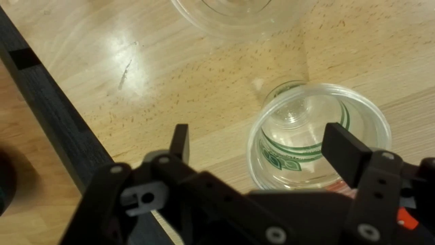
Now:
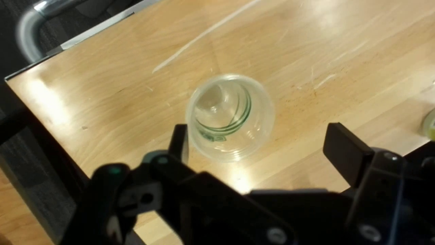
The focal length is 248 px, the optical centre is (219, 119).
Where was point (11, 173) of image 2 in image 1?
[28, 90]
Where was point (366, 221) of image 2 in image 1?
on the gripper
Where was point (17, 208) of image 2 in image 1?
[33, 129]
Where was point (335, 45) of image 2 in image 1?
out of view
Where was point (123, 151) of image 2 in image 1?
[97, 55]
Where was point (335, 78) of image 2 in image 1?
out of view
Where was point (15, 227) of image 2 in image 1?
[33, 148]
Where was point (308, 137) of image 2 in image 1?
[388, 72]
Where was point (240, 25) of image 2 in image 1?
out of view
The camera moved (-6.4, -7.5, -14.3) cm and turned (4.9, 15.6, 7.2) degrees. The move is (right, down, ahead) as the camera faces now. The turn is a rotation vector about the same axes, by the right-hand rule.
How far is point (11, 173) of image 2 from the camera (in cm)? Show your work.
In image 1: (28, 90)
Lens distortion: small
Corrected for the turn = (28, 90) rotated by (-4.9, -15.6, -7.2) degrees = (-113, 143)
Shift in x = -113 − 11 = -124 px
Pixels from centre = -113 − 219 = -332 px
Depth = (focal length × move right − pixels from centre × move ahead) ÷ shift = (248 × (-6.4) − (-332) × (-14.3)) ÷ (-124) = (-1587.2 − 4747.6) ÷ (-124) = -6334.8 ÷ (-124) = 51.1 cm
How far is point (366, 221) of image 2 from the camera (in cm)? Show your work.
In image 1: it moves with the camera, so can't triangulate
Estimated depth ≈ 7.3 cm
